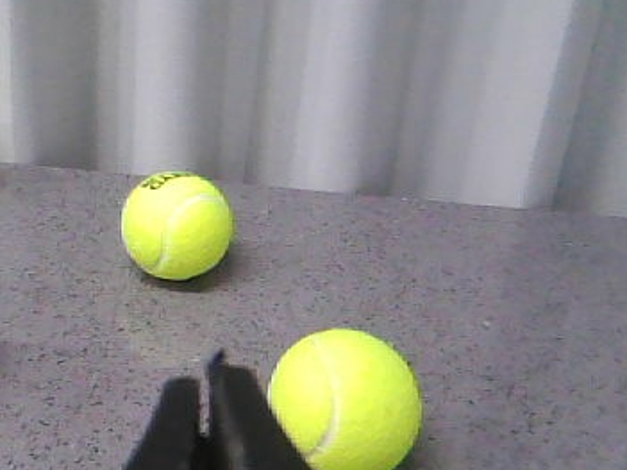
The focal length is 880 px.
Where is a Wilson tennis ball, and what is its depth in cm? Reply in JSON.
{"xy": [345, 397], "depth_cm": 36.7}
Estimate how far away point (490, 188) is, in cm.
69.3
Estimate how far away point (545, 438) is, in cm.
43.4
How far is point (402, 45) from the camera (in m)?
0.661
